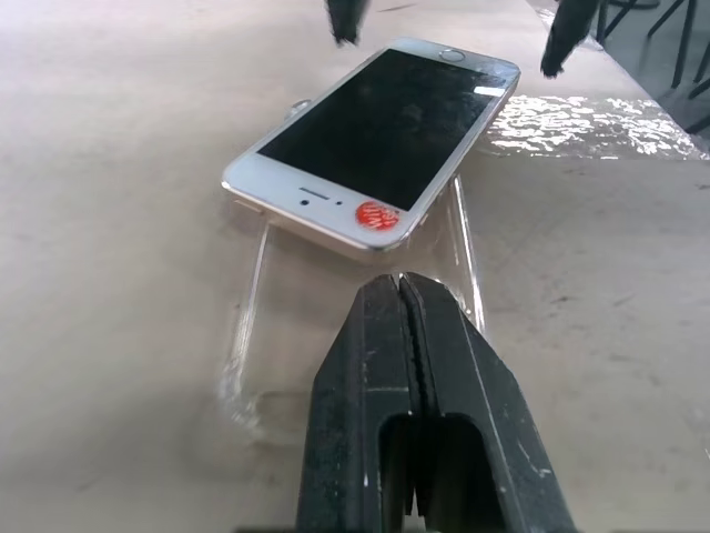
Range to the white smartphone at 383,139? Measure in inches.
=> 5.3 in.
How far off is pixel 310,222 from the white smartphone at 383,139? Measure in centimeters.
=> 4.3 cm.
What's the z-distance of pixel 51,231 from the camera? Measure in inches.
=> 5.0 in.
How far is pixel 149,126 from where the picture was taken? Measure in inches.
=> 6.3 in.
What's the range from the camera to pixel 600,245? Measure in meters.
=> 0.132 m.
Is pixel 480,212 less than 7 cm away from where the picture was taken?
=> No.
